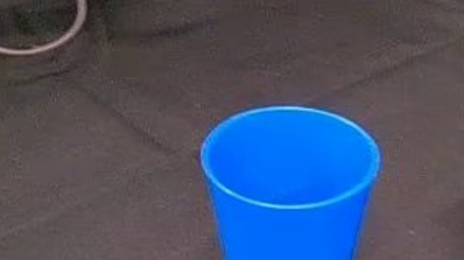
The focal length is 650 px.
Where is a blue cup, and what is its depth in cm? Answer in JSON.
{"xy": [292, 171], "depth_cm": 27.7}
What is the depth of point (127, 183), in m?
0.355
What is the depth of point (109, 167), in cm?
36.6
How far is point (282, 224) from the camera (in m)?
0.216
